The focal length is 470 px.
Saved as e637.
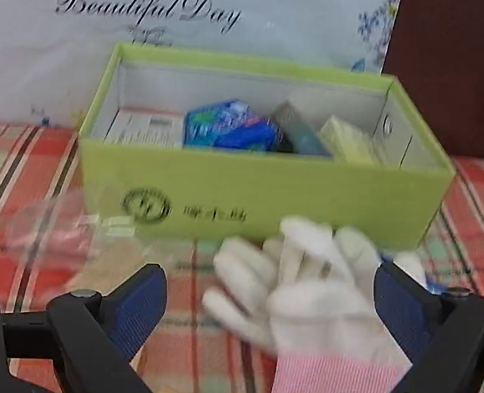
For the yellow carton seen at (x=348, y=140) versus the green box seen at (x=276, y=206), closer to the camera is the green box.
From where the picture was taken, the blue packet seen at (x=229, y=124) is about 36.1 centimeters away.
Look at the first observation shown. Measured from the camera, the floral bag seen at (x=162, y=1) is 39.8 centimeters away.
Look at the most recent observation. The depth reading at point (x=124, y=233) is 35.0 centimeters.
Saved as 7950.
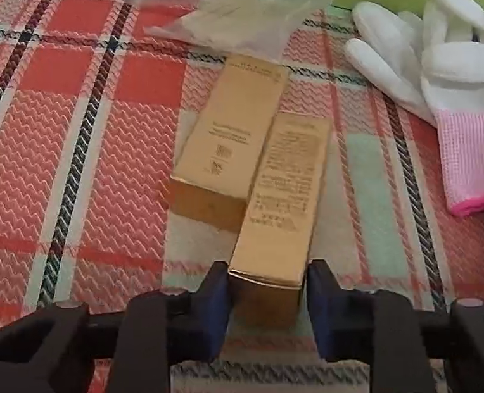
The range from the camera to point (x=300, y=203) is 15.8 centimeters.
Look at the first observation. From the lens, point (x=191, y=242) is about 36.4 centimeters away.
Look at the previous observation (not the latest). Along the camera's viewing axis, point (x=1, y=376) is 6.6 centimeters out.
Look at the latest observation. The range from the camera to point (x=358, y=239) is 19.5 centimeters.
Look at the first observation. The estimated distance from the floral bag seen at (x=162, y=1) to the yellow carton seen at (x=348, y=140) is 21.7 centimeters.
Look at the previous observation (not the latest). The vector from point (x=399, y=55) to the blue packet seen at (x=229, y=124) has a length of 21.8 centimeters.
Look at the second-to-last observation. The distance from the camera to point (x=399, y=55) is 45.5 centimeters.
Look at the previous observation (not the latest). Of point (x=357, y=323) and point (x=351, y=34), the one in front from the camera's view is point (x=357, y=323).
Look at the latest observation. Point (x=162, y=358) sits 7.8 centimeters from the camera.
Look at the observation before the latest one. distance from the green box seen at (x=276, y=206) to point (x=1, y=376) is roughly 28.7 centimeters
